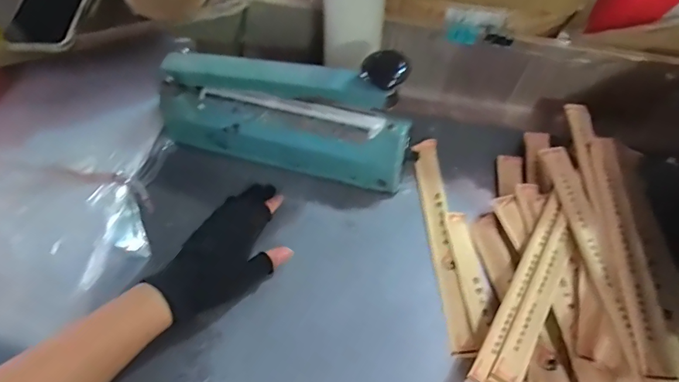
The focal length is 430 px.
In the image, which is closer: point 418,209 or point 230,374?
point 230,374

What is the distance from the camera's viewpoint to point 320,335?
18.40 inches

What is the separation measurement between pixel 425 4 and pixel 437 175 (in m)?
0.202

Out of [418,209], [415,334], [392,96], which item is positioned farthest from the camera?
[418,209]

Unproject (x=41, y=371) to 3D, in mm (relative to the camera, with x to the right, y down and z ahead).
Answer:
(-231, 139, 331)

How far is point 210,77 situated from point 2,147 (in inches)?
11.39

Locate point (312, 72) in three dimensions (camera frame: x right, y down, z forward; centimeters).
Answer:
(-2.8, -12.1, 43.6)

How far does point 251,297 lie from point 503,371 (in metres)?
0.268

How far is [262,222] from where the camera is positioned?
1.605ft

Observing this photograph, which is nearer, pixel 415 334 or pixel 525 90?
pixel 415 334

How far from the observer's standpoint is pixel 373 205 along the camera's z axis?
1.725 feet

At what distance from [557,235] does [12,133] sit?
2.172 ft

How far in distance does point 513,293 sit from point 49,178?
536 millimetres

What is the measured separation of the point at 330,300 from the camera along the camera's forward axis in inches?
18.92

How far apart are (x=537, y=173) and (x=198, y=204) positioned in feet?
1.368

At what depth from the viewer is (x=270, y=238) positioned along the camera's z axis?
484mm

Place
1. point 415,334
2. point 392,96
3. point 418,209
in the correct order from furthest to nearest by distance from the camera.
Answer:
point 418,209, point 415,334, point 392,96

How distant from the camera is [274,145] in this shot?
0.523 meters

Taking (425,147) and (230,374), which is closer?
(230,374)

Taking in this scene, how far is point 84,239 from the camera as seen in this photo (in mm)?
471

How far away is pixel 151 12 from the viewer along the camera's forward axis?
1.594 ft

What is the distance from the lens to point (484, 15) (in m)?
0.504

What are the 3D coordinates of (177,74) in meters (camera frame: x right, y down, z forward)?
(-0.179, -0.129, 0.472)
